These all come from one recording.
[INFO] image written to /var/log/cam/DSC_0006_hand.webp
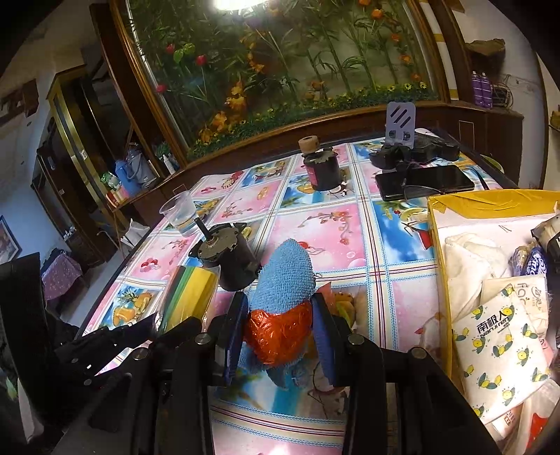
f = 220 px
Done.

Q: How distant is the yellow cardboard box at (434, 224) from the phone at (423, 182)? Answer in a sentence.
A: It comes to 5 inches.
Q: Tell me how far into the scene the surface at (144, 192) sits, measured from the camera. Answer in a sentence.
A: I'd estimate 57 inches.
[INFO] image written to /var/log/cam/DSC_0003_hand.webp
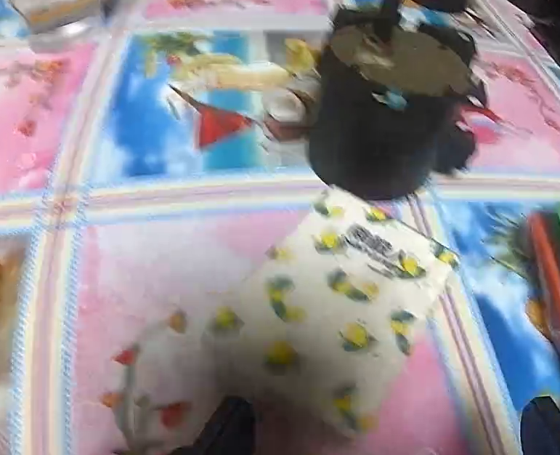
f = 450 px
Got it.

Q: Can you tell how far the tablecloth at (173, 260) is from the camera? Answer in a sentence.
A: It's 6 inches away.
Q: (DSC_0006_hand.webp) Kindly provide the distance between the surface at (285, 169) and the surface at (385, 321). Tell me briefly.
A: Roughly 17 inches in a straight line.
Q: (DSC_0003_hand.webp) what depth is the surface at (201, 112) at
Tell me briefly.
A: Approximately 8 inches.
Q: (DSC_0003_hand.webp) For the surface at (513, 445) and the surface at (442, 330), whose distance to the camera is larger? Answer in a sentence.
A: The surface at (442, 330) sits farther back.
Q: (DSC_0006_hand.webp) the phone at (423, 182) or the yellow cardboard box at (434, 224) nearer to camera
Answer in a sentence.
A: The yellow cardboard box is nearer the lens.
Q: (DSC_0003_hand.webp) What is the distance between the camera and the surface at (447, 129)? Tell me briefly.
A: Somewhere near 6 inches.
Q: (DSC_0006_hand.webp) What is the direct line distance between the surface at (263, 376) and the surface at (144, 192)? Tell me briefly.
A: Somewhere around 68 inches.
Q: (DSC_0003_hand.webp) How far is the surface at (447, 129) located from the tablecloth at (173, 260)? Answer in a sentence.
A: My estimate is 5 inches.
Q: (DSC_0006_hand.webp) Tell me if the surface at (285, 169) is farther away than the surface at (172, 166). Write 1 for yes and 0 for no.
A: 0
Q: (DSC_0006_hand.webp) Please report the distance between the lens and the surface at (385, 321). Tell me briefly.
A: Around 6 inches.
